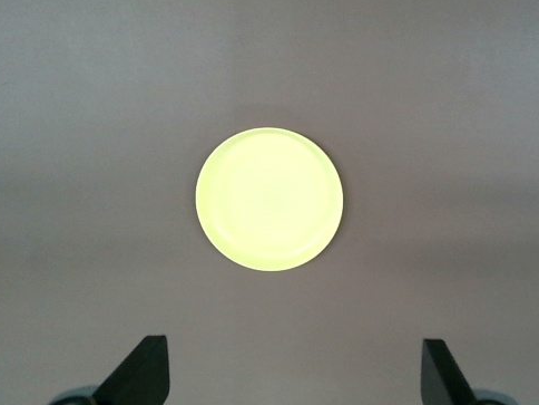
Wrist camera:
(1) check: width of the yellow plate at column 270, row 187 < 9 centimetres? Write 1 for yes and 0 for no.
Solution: 0
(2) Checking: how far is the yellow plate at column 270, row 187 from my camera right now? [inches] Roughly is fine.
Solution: Around 22 inches.
